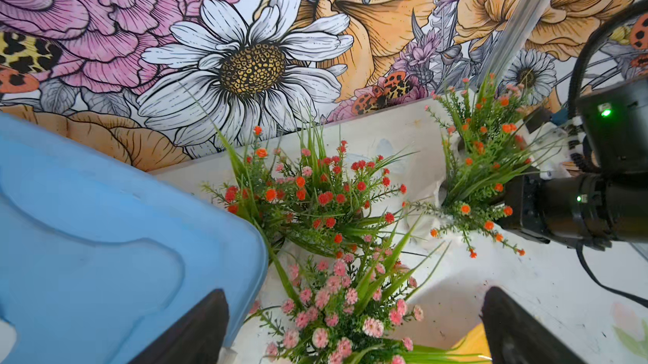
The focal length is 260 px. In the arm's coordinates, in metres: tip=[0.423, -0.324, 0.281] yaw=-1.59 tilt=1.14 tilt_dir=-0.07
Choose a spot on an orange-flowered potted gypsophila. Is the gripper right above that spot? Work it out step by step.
Orange-flowered potted gypsophila: at (482, 167)
Spot straight below the gripper: (341, 338)
Gap right in the image ≈ 0.162 m
Gap up in the image ≈ 0.163 m
Image right, in the arm's axes = (cos(yaw), sin(yaw)) = (cos(-1.59), sin(-1.59)) = (-0.019, -1.000)
Image up, in the arm's axes = (-sin(yaw), cos(yaw)) = (1.000, -0.019)
Move = gap right × image right + gap up × image up = 0.162 × (-0.019, -1.000) + 0.163 × (1.000, -0.019) = (0.160, -0.165) m
Goal = tip + move = (0.423, -0.324) + (0.160, -0.165) = (0.583, -0.489) m
Distance to move = √(0.160² + (-0.165)²) = 0.230 m
Lined up (within 0.02 m)? 0.230 ≥ 0.02, so no
